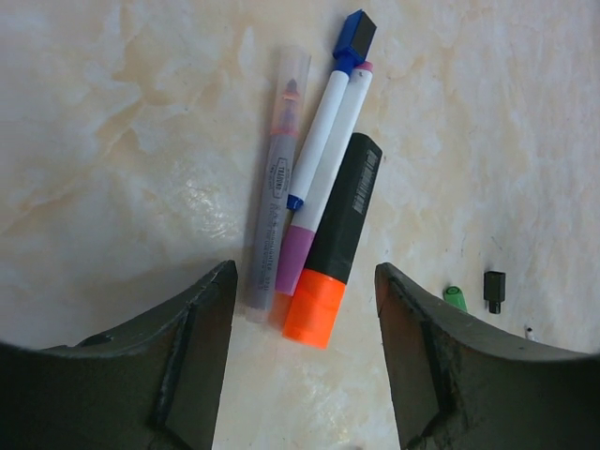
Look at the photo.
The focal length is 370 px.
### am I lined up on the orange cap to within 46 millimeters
Yes.

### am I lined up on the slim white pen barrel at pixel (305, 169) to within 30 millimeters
Yes.

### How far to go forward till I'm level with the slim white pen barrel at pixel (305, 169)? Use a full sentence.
Moving straight along its axis, the tool tip reaches the level of the slim white pen barrel at pixel (305, 169) after 45 millimeters.

